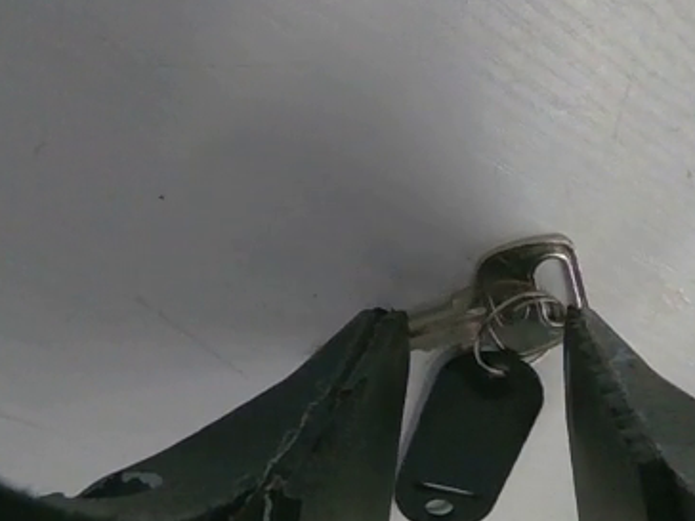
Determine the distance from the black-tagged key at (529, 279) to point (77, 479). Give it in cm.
The distance is about 9.5 cm.
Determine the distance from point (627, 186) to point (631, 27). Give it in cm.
The distance is about 2.9 cm.
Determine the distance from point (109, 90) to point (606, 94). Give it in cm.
The distance is about 7.8 cm.
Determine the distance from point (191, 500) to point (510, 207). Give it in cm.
The distance is about 9.1 cm.
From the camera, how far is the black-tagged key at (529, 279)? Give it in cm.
It's about 15.2 cm away.
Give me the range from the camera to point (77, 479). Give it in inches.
Estimated at 6.8 in.
